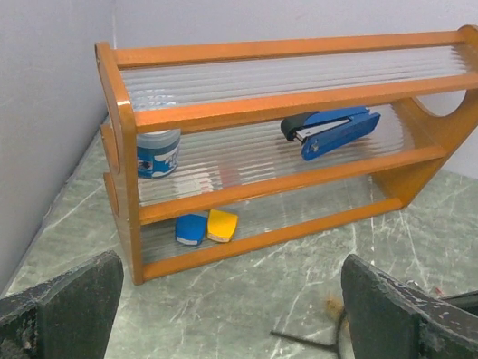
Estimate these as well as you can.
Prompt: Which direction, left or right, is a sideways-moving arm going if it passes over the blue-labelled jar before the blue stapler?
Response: right

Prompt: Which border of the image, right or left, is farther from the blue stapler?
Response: left

